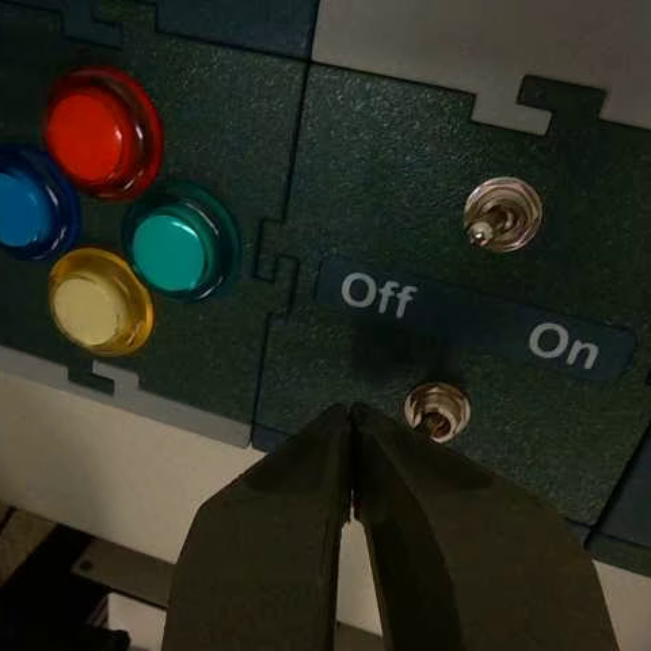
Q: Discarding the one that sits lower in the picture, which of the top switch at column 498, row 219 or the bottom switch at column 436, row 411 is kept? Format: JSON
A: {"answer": "the top switch"}
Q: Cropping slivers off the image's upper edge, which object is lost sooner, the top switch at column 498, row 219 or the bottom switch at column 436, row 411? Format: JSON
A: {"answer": "the top switch"}
